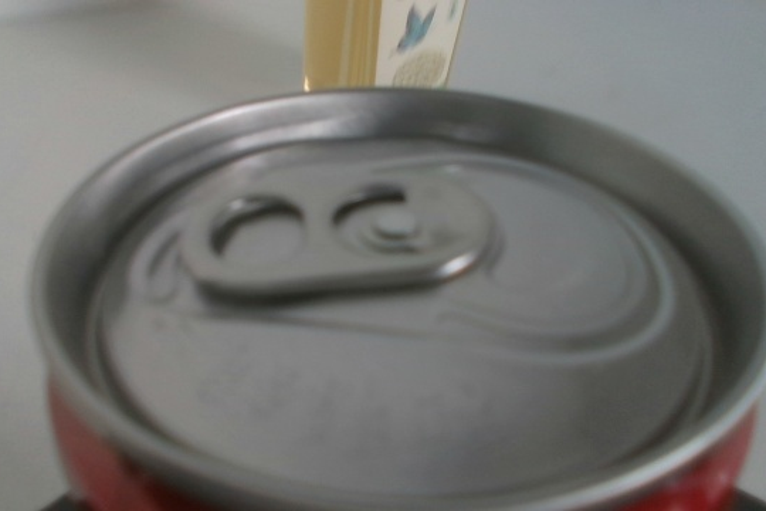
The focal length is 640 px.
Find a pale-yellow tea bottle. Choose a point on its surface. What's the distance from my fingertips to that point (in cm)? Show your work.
Where the fingertips would meet: at (380, 422), depth ≈ 11.9 cm
Pale-yellow tea bottle: at (379, 41), depth ≈ 26.6 cm
Ahead = object depth - fingertip depth = 26.6 - 11.9 = 14.7 cm
Right of the fingertips ≈ 0.5 cm
Down from the fingertips ≈ -11.9 cm
Total distance = √(ahead² + right² + down²) = √(14.7² + 0.5² + (-11.9)²) = 18.9 cm
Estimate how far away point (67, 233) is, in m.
0.282
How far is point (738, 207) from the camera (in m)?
0.331
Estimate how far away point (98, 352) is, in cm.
25.0
